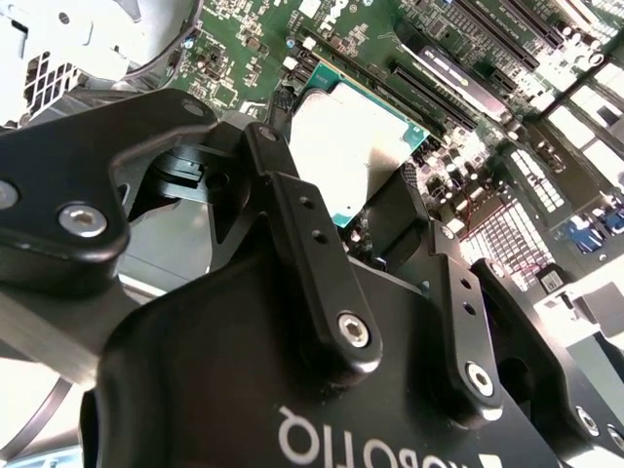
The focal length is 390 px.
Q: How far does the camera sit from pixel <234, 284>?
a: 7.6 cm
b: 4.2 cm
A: a: 7.6 cm
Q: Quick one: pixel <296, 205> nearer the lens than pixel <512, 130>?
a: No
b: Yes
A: b: Yes
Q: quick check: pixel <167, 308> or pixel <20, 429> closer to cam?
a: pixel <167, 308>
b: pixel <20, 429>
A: a: pixel <167, 308>
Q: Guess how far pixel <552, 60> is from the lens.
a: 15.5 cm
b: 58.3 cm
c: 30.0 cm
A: c: 30.0 cm
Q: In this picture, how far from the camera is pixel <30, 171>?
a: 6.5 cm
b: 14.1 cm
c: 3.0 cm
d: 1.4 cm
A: a: 6.5 cm
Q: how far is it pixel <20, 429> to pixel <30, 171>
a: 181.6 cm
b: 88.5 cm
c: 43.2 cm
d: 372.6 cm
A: c: 43.2 cm
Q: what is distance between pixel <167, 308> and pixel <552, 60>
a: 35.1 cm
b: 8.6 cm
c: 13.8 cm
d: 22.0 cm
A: a: 35.1 cm
